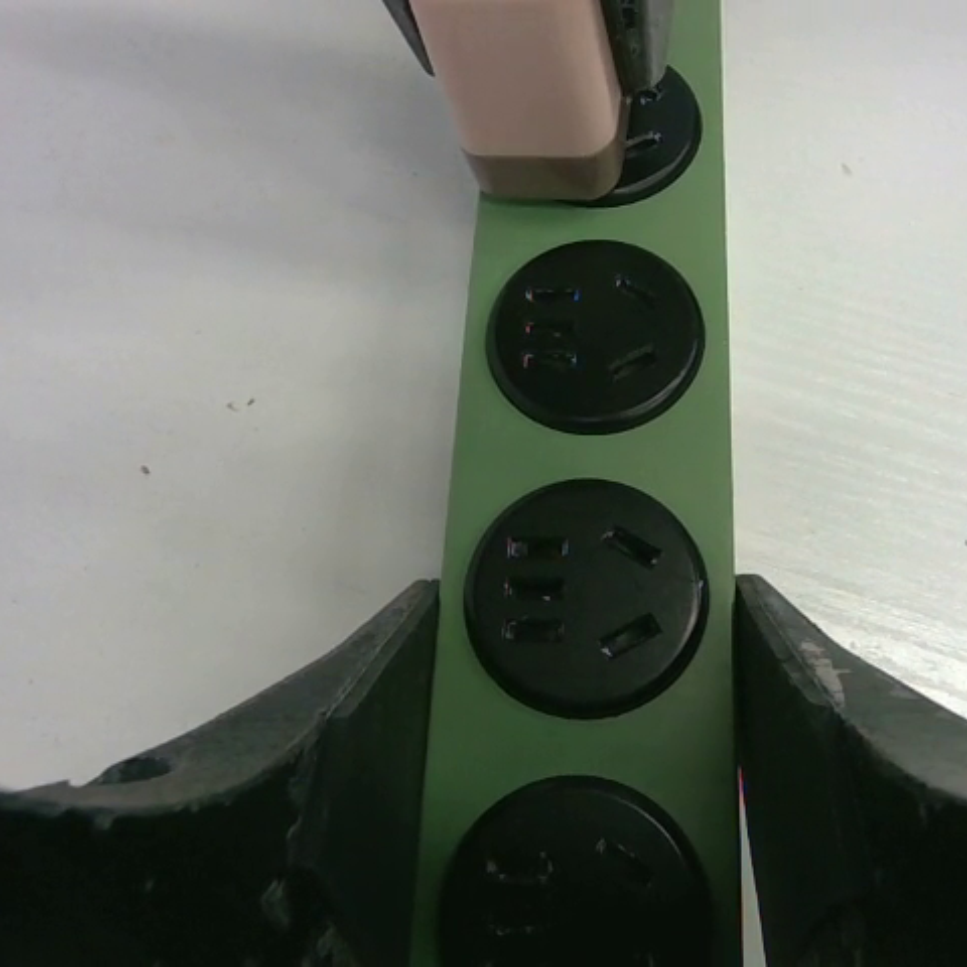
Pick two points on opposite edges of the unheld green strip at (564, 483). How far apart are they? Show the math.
Actual size ~ 4.5 cm
Opposite edges: (452, 483), (730, 483)
Size in pixels = 730 - 452 = 278 px
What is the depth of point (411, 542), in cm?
16.6
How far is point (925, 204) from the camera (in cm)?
19.2
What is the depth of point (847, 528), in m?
0.166
